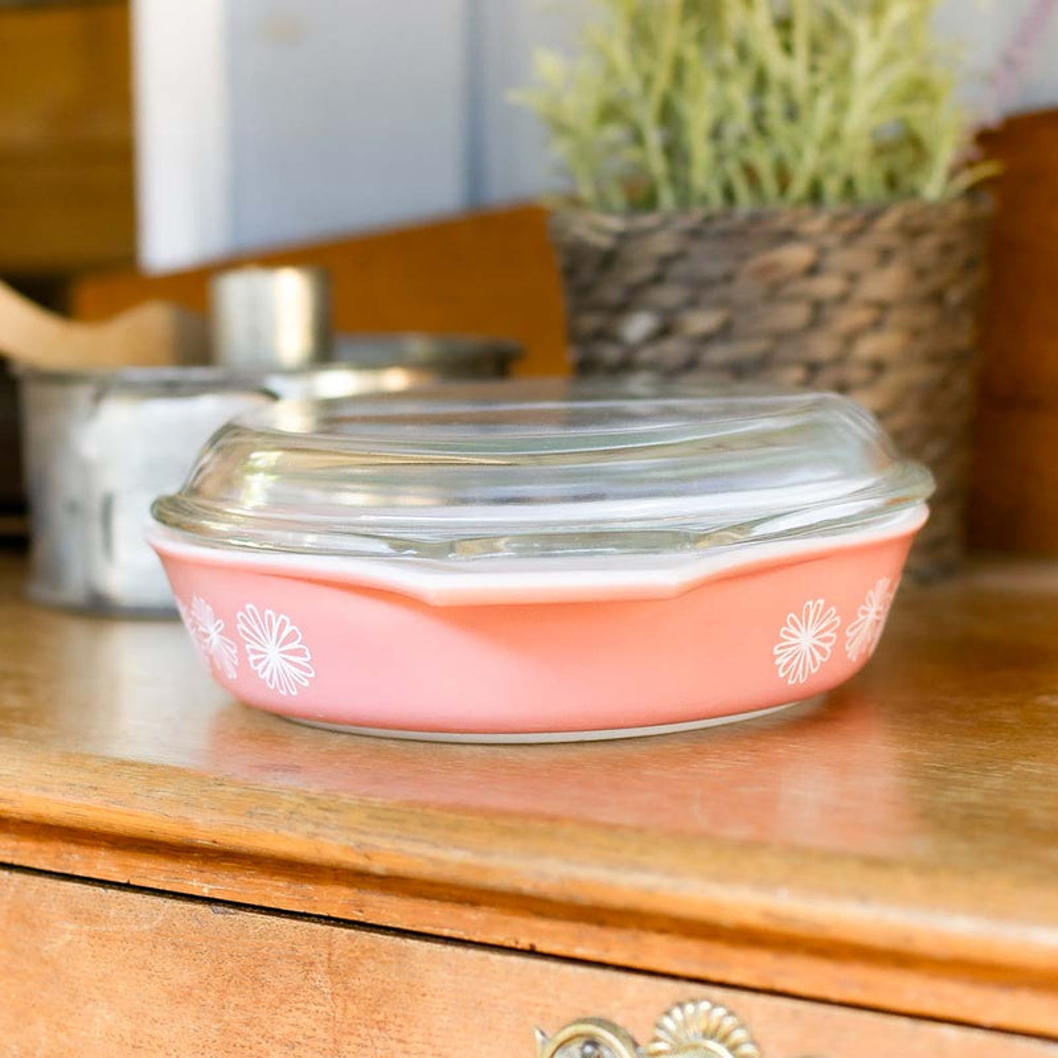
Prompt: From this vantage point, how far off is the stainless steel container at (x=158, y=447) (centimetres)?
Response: 83.3 centimetres

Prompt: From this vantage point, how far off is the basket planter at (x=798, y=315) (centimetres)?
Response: 83.5 centimetres

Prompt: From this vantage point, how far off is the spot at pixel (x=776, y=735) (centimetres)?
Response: 67.3 centimetres

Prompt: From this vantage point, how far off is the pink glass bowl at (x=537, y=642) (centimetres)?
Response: 63.6 centimetres

